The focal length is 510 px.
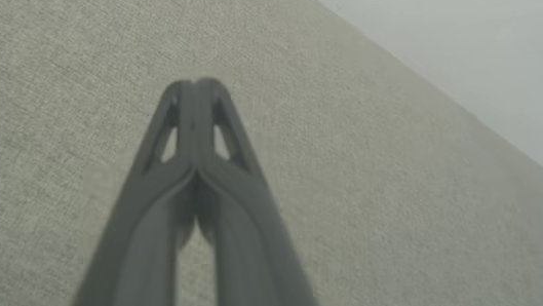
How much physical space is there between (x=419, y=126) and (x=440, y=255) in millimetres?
124

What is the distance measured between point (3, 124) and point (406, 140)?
295mm

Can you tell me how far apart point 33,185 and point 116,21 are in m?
0.11

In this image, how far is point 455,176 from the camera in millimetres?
418

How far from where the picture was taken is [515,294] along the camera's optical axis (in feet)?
1.23

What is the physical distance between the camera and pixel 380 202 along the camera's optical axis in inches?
12.84

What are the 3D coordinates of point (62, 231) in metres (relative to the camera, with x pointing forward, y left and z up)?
(0.188, 0.079, -0.030)

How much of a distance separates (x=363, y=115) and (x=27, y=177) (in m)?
0.25

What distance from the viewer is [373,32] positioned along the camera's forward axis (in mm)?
724

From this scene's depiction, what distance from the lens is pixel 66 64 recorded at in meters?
0.22

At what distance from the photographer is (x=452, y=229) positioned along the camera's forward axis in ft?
1.20

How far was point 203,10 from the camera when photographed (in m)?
0.32

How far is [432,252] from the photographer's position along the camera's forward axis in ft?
1.10

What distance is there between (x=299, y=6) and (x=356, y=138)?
137mm

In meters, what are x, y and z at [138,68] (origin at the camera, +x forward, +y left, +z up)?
(0.249, 0.069, 0.043)

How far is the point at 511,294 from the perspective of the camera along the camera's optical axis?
37.1 centimetres

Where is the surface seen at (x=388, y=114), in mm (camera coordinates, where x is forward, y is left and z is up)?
(404, -90, 31)

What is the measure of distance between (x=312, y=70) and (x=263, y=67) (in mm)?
54
